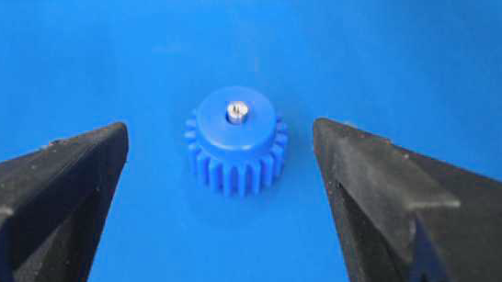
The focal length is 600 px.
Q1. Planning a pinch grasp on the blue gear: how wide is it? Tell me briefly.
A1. Close to 6.2 centimeters.

